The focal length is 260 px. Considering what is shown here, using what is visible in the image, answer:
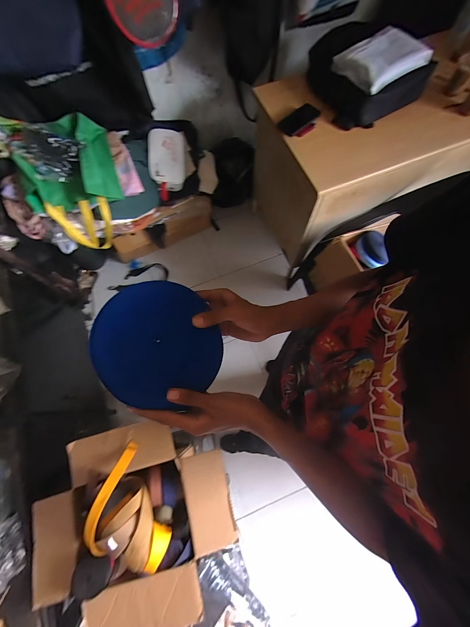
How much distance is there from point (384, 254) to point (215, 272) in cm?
101.2

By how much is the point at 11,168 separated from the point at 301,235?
125.3 centimetres

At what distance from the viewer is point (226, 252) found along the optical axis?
168.9cm

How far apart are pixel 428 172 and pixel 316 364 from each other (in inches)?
46.10

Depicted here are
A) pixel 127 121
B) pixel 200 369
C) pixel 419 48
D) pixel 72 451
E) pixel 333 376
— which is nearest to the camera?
pixel 200 369

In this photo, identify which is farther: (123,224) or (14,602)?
(123,224)

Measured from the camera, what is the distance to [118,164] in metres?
1.11

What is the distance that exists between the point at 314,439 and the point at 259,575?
1191 mm

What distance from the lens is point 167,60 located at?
1028 mm

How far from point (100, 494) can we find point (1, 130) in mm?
1289

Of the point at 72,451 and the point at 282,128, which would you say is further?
the point at 282,128

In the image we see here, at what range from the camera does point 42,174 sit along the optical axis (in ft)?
3.41

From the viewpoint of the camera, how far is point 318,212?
3.402 ft

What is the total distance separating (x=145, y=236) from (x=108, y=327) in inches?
48.75

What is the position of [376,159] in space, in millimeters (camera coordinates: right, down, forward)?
(519, -566, 966)

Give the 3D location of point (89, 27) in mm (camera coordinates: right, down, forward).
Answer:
(-429, -841, 774)

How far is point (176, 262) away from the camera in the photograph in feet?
5.40

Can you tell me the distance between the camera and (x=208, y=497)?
677 mm

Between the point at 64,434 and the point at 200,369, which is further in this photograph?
the point at 64,434

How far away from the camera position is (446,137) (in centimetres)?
96.3

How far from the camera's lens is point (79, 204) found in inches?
42.23

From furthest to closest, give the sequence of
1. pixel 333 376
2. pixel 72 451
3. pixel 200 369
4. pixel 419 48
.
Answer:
pixel 419 48 → pixel 72 451 → pixel 333 376 → pixel 200 369

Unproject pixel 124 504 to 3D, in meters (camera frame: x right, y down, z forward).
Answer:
(-0.254, 0.438, 0.602)
